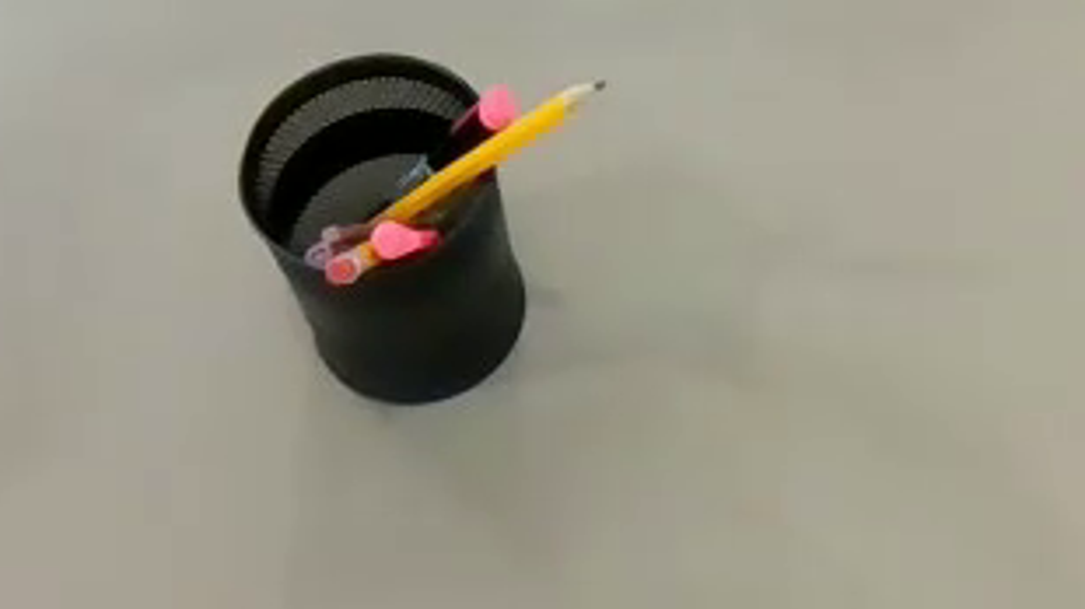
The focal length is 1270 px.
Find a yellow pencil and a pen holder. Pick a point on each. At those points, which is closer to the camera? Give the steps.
Yellow pencil: pixel (425, 201), depth ≈ 36.3 cm
Pen holder: pixel (425, 327), depth ≈ 41.7 cm
Comparison: 36.3 < 41.7
Closer to the camera: yellow pencil
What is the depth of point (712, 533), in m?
0.431
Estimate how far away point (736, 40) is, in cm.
50.7
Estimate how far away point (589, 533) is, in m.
0.437
